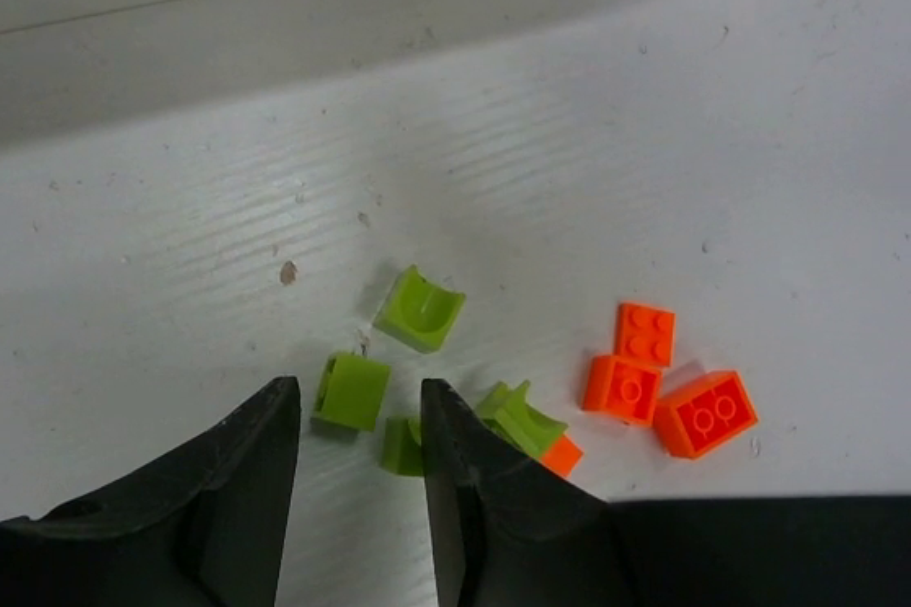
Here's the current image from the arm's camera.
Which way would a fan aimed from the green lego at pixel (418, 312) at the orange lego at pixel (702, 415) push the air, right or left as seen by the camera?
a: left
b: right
b
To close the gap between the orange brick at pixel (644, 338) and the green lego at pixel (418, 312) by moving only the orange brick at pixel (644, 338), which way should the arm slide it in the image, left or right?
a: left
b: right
a
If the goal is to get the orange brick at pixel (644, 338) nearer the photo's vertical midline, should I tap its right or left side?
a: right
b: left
a
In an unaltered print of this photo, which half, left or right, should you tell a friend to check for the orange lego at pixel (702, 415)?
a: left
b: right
b
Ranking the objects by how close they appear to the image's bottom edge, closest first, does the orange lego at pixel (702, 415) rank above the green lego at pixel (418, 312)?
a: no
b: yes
b
